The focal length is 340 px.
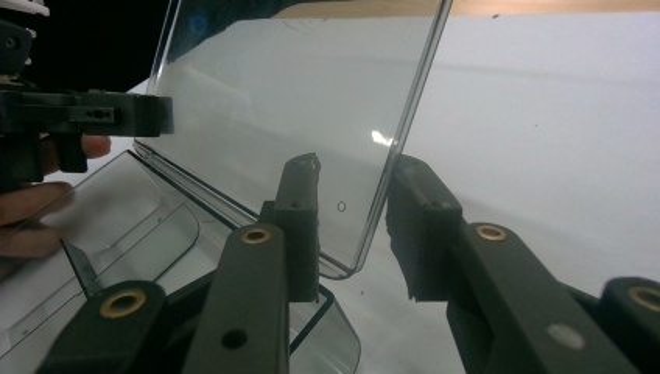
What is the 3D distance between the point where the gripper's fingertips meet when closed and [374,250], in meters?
0.05

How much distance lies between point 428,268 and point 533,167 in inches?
4.40

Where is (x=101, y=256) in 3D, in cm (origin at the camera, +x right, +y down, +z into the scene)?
(-14.0, 4.3, 20.7)

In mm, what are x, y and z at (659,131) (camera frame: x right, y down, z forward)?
(145, -24, 148)

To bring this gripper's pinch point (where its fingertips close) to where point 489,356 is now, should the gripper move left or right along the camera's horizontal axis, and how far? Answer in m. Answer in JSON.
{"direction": "right", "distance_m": 0.018}

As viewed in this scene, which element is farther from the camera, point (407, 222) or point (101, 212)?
point (101, 212)

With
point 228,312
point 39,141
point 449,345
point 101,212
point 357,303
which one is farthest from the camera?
point 101,212

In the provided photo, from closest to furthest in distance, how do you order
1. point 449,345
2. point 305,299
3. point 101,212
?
point 305,299 → point 449,345 → point 101,212

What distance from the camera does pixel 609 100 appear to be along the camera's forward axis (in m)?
0.17

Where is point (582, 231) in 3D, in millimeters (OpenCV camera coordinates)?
(97, 17, 129)

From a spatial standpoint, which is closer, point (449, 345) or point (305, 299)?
point (305, 299)

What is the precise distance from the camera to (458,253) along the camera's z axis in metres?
0.07

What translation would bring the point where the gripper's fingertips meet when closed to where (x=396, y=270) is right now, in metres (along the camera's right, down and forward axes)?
(0.019, 0.029, 0.030)

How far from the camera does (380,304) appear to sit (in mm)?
135

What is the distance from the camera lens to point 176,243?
0.638 ft

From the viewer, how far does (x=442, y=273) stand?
76mm

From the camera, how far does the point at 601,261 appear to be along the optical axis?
0.390 feet

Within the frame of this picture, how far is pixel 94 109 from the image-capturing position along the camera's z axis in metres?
0.17

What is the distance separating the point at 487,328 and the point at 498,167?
0.12m

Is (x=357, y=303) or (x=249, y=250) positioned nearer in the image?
(x=249, y=250)

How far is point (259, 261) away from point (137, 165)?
7.20 inches

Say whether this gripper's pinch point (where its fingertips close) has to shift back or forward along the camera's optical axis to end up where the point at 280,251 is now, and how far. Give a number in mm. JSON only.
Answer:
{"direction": "back", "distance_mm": 45}

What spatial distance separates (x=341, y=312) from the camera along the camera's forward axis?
10.1 cm

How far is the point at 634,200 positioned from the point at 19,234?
0.29 m

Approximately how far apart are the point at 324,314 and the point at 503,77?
197 mm

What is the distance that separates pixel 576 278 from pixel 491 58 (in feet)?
0.55

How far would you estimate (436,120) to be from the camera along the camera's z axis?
0.666 feet
